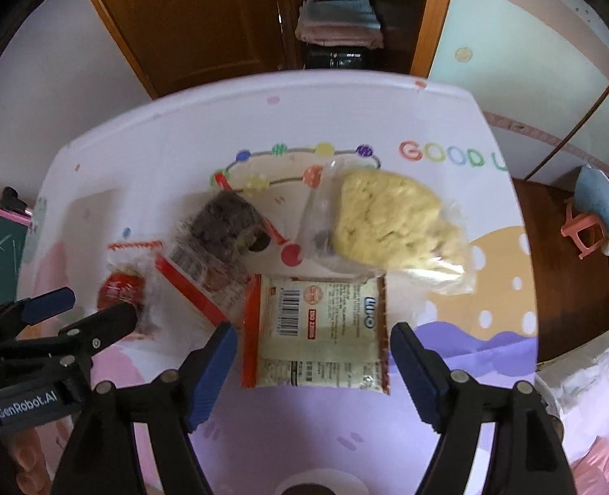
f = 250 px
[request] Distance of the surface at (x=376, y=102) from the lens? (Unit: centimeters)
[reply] Somewhere near 19.3 cm.
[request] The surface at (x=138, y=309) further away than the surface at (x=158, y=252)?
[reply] No
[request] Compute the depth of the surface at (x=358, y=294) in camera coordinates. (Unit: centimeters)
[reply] Around 13.4 cm.
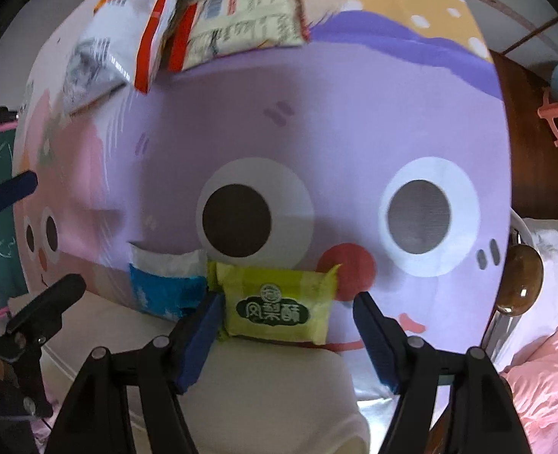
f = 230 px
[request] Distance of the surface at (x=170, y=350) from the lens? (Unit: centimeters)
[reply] Somewhere near 7.1 cm.
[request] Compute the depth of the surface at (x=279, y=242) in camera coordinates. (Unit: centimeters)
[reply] Around 12.2 cm.
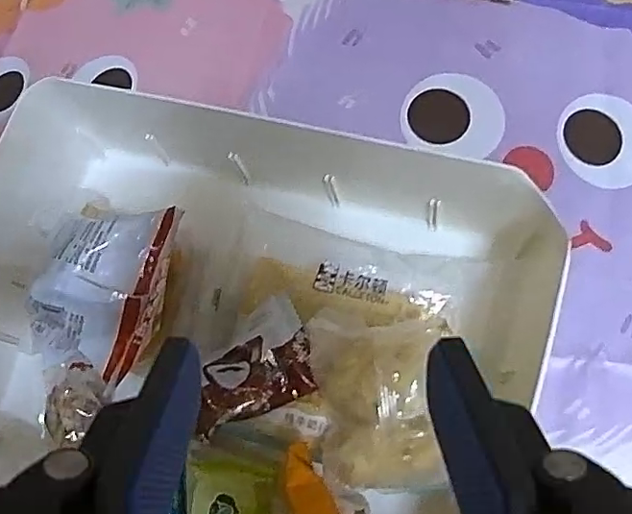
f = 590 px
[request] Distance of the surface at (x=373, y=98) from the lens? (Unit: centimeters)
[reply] Somewhere near 36.6 cm.
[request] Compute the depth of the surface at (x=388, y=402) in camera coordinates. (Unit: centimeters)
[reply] Around 25.0 cm.
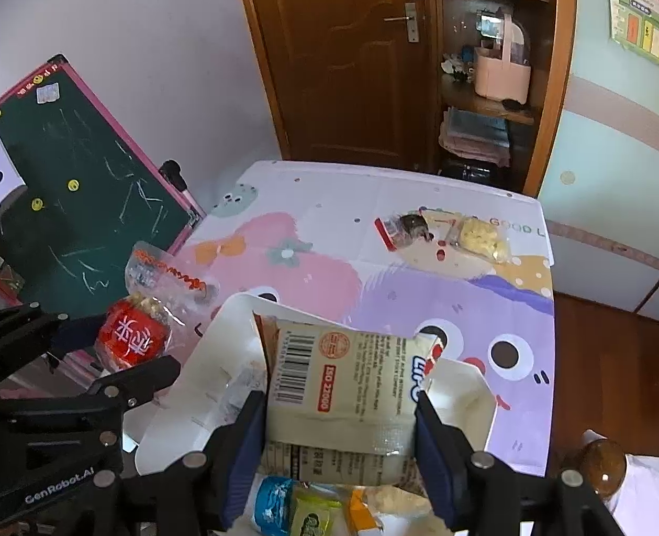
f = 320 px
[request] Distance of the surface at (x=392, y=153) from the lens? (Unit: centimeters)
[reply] Somewhere near 158.3 cm.
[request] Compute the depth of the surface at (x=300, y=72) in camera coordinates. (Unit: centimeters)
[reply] Around 140.7 cm.
